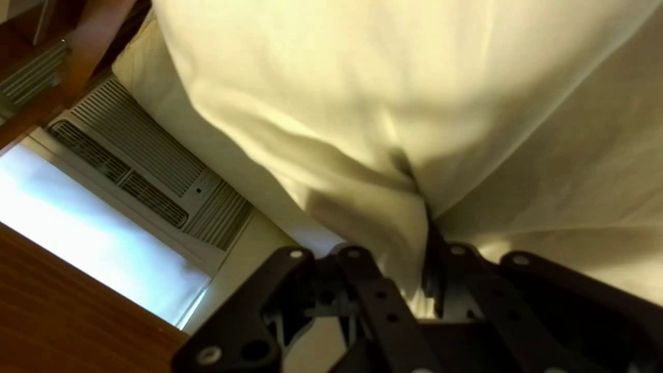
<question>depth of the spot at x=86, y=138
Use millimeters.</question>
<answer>1119 mm</answer>
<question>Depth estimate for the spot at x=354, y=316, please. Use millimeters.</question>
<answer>113 mm</answer>
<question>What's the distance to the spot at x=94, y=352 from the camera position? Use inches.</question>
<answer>5.7 in</answer>
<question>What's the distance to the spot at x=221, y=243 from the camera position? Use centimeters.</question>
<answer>128.6 cm</answer>
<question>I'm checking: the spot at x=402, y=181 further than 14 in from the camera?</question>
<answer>No</answer>
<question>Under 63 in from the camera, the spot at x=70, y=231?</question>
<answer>Yes</answer>
